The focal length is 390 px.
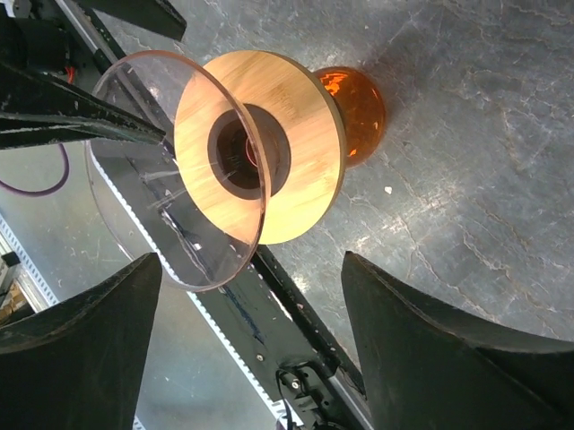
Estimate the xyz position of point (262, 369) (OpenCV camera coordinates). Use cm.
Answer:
(-3.2, 20.0, 49.7)

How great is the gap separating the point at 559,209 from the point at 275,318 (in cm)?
29.8

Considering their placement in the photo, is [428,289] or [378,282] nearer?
[378,282]

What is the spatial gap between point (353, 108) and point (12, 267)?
76.7 centimetres

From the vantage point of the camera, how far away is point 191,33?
1.291 feet

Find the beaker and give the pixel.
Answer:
[358,98]

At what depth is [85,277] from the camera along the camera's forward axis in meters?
0.636

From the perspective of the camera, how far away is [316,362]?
1.496ft

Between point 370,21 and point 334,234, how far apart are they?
0.627 feet

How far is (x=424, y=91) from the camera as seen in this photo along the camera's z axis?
12.34 inches

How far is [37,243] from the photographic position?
68.2cm

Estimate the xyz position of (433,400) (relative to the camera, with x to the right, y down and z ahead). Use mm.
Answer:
(29, 37, 78)

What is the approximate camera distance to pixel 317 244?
403mm

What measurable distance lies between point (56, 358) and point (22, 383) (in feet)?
0.034

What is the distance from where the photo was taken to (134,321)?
0.114m

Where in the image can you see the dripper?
(146, 178)

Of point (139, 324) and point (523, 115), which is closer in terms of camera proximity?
point (139, 324)

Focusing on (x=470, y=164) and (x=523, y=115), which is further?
(x=470, y=164)

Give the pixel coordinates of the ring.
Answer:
(308, 151)

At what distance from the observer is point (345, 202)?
37.5 cm
